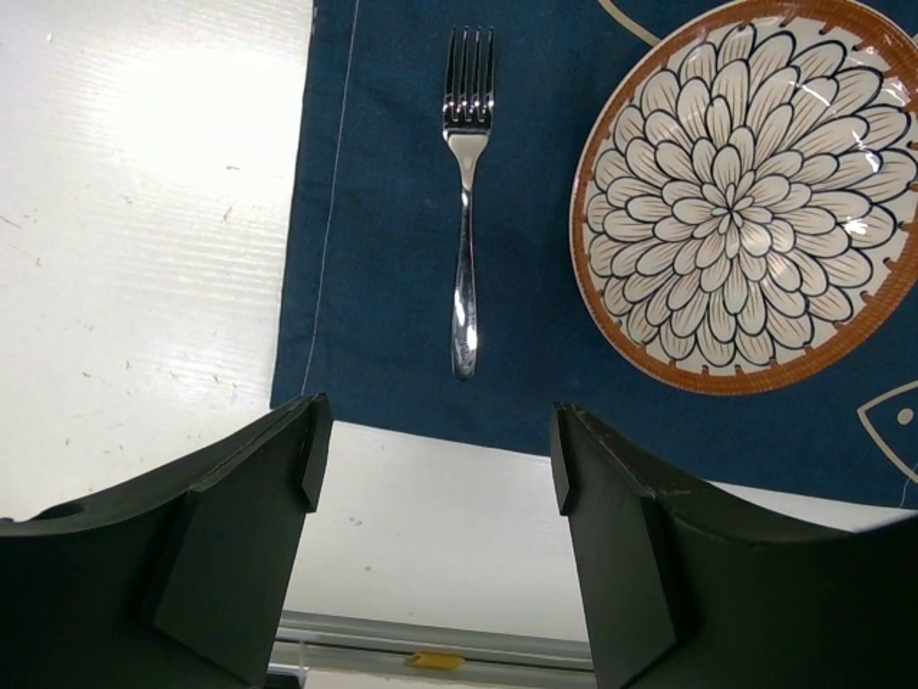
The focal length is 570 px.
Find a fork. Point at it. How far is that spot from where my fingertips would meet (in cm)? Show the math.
Where the fingertips would meet: pixel (436, 413), depth ≈ 14.9 cm
Fork: pixel (469, 99), depth ≈ 29.8 cm
Ahead = object depth - fingertip depth = 29.8 - 14.9 = 14.9 cm
Right of the fingertips ≈ 1.2 cm
Down from the fingertips ≈ -14.9 cm
Distance = √(ahead² + right² + down²) = √(14.9² + 1.2² + (-14.9)²) = 21.1 cm
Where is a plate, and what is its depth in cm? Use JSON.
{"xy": [743, 244], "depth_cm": 32.9}
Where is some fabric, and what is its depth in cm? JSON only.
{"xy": [375, 221], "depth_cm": 31.5}
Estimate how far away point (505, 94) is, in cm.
29.9
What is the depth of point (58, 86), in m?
0.285
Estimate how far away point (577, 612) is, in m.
0.423
